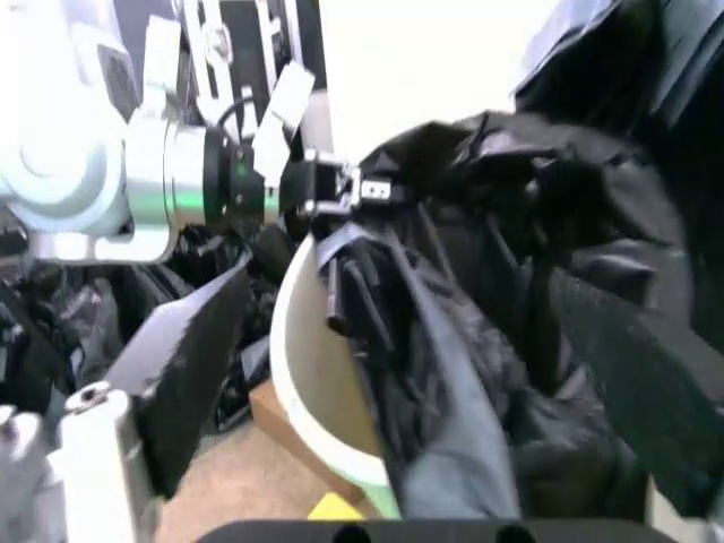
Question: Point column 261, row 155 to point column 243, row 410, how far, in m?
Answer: ~0.572 meters.

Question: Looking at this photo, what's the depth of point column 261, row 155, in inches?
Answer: ~12.4 inches.

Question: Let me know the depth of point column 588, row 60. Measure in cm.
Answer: ~30.2 centimeters.

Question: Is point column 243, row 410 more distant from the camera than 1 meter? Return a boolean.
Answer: False

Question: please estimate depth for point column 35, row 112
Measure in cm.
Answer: ~25.8 centimeters.

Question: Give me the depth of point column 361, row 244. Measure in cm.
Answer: ~22.5 centimeters.

